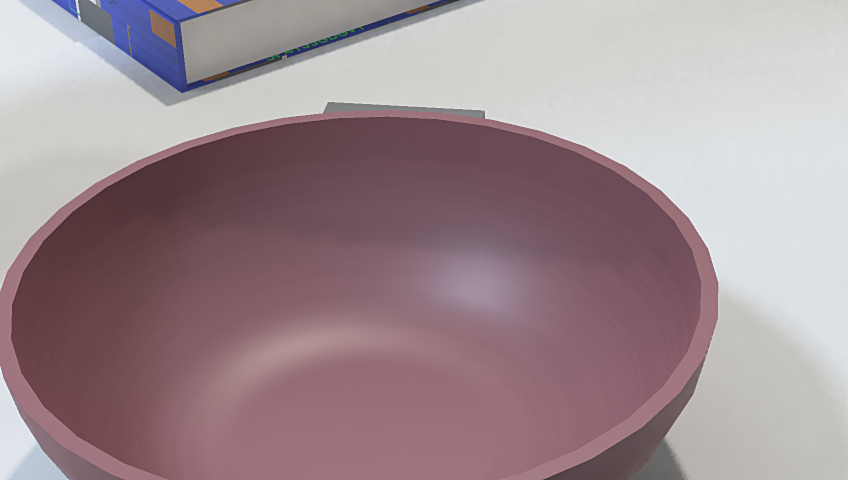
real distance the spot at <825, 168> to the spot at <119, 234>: 18 centimeters
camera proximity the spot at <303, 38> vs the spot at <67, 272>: the spot at <67, 272>
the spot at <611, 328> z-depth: 33 centimeters
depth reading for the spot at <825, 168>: 41 centimeters
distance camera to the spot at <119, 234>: 33 centimeters
